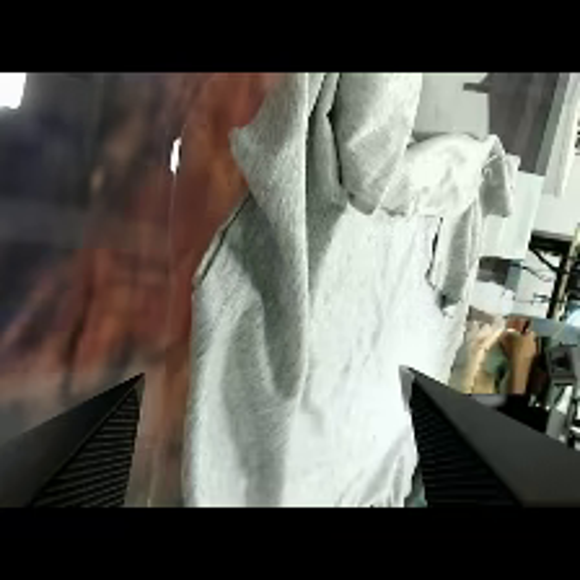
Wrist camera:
### I'd like the distance from the camera to point <353, 91>. No need to be exact.
327 millimeters

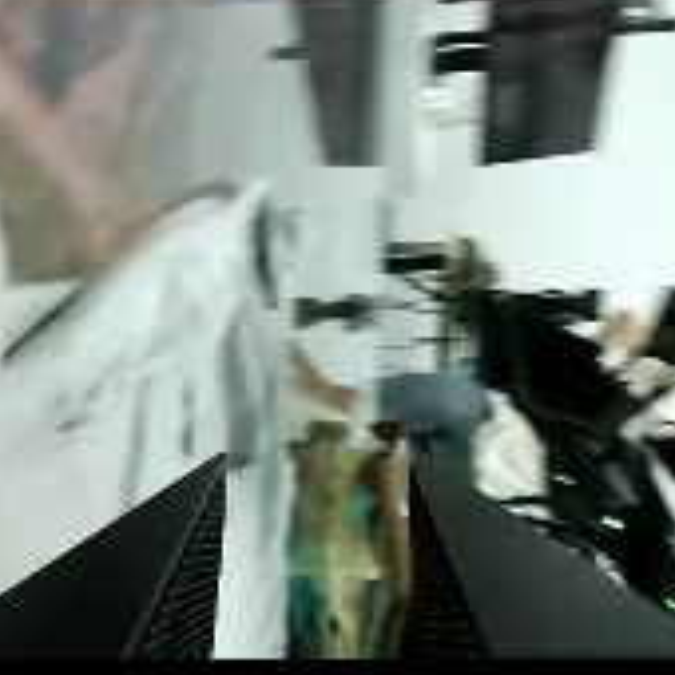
### I'd like the distance from the camera to point <502, 148>. No need to be exact.
2854 millimeters

